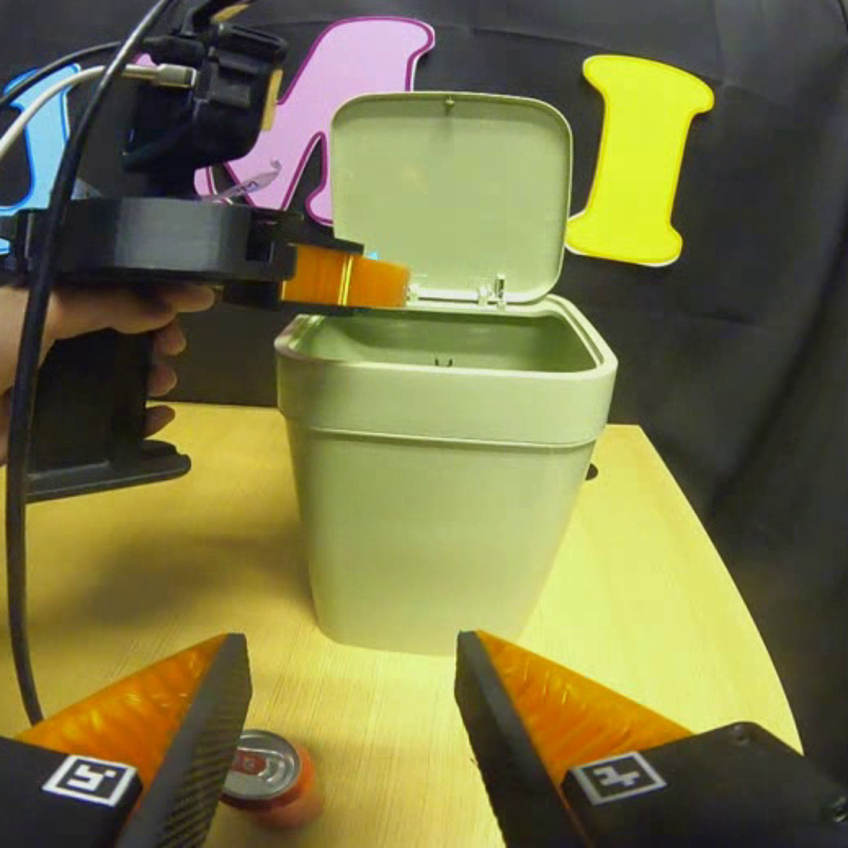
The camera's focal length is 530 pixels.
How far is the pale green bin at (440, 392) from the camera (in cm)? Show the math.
Actual span: about 17.8 cm
Edges: (276, 372), (615, 372)
Apparent span = 615 - 276 = 339 px
Depth = focal length * actual span / apparent span = 530 * 17.8 / 339 = 27.8 cm
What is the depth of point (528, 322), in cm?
41.9
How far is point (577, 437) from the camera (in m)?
0.25
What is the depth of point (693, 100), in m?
0.39
